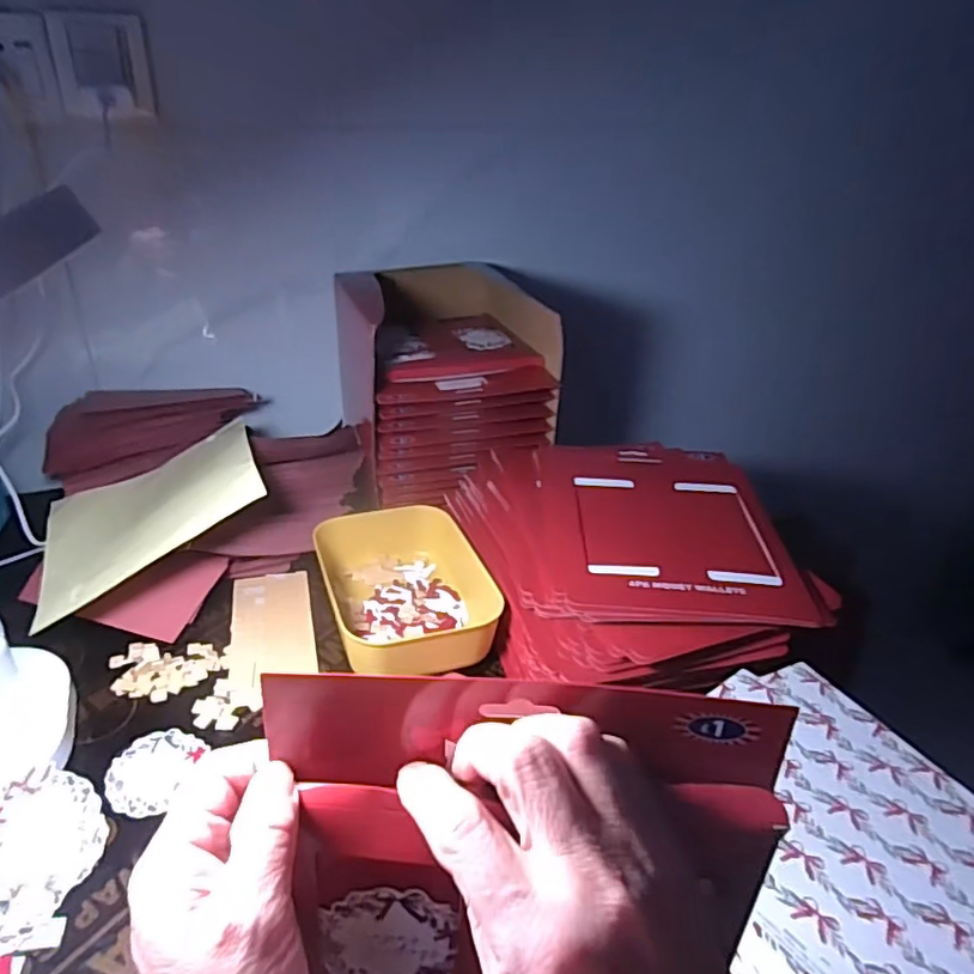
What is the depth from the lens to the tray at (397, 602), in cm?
61.5
